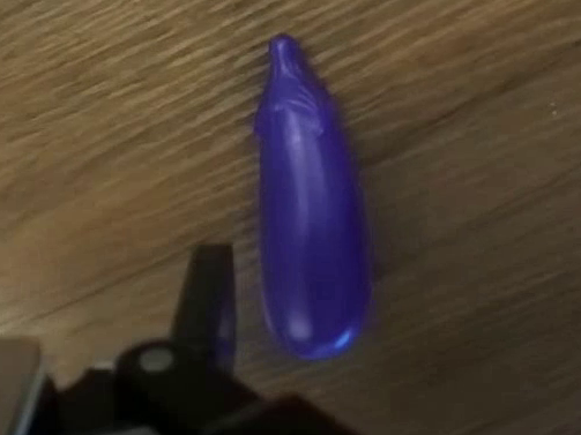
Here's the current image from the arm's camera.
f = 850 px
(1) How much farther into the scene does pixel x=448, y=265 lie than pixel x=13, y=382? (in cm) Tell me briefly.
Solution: Something like 15.7 cm.
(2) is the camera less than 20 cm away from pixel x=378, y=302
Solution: no
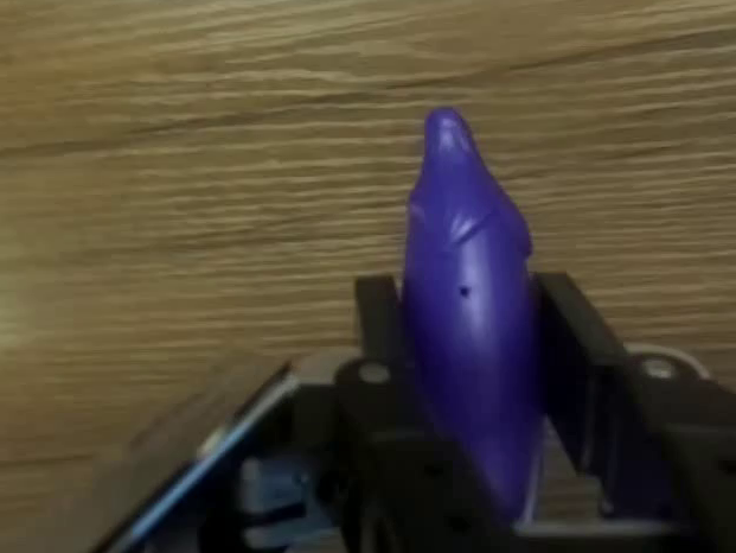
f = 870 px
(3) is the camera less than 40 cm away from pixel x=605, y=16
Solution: yes
